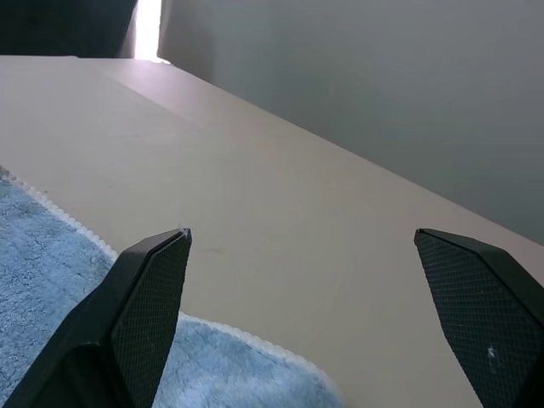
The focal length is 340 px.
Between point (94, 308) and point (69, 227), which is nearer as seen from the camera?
point (94, 308)

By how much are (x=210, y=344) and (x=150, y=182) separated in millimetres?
196

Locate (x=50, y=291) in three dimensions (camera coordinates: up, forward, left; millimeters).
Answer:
(-50, 190, 124)

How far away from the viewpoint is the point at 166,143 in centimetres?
41.7

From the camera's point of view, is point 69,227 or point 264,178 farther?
point 264,178

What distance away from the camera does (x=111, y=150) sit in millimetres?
369

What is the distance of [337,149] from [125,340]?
0.536 meters

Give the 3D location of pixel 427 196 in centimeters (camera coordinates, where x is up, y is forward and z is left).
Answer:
(1.0, 47.8, -23.0)

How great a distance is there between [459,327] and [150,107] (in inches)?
20.27

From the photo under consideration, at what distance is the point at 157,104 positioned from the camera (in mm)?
523

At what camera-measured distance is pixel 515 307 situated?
0.204 feet

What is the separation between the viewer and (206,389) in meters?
0.162

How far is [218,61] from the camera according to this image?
827 mm

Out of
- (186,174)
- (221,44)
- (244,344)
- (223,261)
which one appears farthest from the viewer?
(221,44)

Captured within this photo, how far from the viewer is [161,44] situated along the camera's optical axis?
895mm

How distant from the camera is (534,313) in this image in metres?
0.059

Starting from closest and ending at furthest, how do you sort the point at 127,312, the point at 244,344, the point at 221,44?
the point at 127,312 → the point at 244,344 → the point at 221,44

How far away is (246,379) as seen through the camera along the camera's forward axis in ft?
0.552

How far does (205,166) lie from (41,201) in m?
0.172

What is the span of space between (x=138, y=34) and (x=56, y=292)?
0.856 m

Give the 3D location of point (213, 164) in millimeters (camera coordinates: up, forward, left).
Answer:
(47, 396, 64)

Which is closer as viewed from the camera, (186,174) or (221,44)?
(186,174)

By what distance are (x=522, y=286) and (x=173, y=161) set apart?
0.359 meters
